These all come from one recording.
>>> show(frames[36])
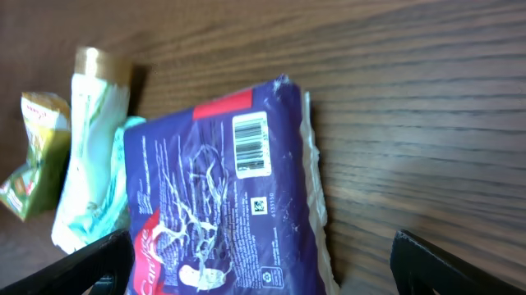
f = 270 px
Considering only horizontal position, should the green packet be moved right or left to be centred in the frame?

right

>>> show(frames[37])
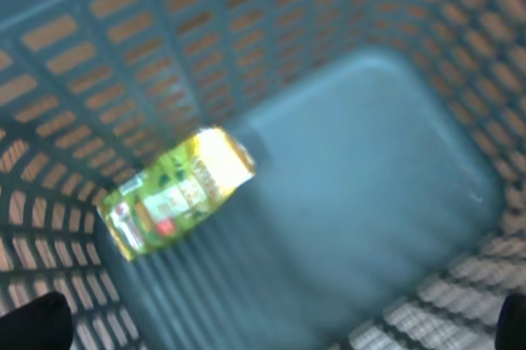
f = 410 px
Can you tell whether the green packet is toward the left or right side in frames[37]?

left

